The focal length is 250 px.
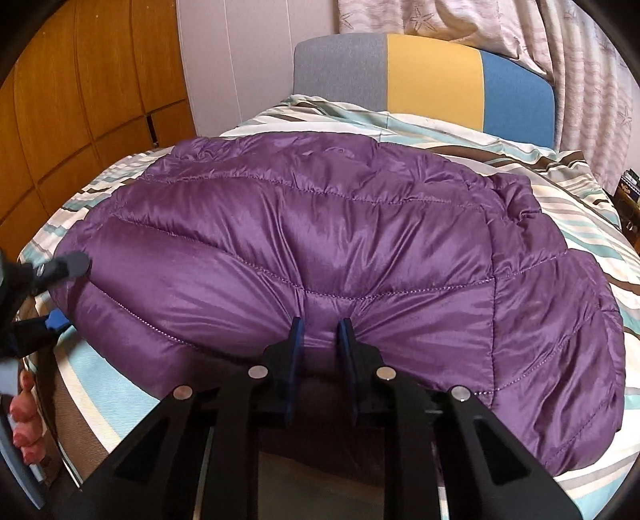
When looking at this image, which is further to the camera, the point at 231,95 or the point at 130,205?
the point at 231,95

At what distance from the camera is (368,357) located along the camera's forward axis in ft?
0.281

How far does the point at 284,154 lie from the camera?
17.8 centimetres

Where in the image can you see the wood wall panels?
(79,100)

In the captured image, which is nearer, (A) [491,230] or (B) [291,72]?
(A) [491,230]

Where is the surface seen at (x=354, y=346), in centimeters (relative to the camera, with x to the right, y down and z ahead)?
(1.3, 3.1, 9.2)

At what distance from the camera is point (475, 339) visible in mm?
99

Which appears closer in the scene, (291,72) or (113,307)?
(113,307)

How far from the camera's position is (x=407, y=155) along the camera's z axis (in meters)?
0.214

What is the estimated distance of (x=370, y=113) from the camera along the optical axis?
2.409 ft

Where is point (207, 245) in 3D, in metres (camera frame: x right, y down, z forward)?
(-0.061, -0.012, 0.124)

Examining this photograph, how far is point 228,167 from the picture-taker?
0.168 metres

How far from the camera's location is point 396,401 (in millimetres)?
62

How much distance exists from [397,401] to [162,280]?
0.403 feet

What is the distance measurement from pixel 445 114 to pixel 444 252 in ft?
2.924

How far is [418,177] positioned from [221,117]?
1.619 meters

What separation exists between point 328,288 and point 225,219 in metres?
0.068

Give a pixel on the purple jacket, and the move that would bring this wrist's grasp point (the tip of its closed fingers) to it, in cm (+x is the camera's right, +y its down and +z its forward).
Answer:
[320,248], offset (-0.1, -4.6, -0.7)

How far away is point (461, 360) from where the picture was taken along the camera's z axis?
93 millimetres
